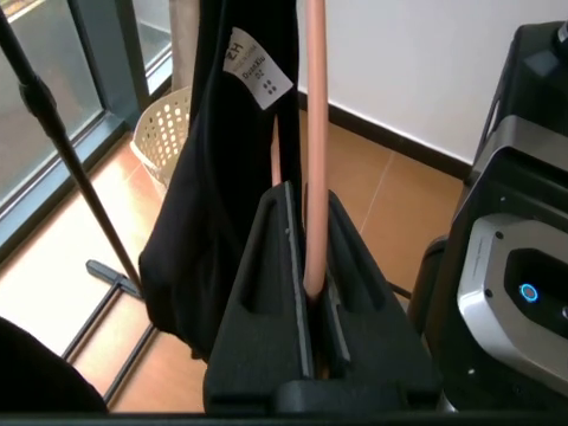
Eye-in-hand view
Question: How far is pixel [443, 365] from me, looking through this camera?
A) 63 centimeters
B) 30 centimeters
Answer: B) 30 centimeters

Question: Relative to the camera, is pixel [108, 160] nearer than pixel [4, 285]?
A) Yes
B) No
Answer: B) No

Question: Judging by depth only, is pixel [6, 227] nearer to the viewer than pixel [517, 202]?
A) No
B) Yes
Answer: A) No

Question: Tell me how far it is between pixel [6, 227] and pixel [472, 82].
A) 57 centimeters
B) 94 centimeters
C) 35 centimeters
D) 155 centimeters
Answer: D) 155 centimeters

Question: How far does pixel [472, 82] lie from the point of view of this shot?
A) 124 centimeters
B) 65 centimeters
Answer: A) 124 centimeters

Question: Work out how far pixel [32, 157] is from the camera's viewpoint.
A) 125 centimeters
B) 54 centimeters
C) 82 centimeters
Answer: A) 125 centimeters

